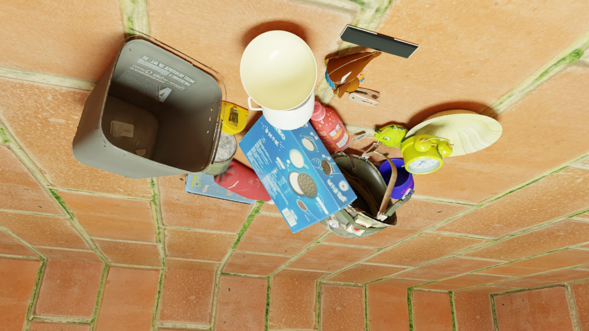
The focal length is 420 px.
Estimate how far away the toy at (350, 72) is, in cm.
69.7
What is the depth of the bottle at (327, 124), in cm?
84.1
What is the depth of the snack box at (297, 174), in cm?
85.6
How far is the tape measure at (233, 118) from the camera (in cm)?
83.5
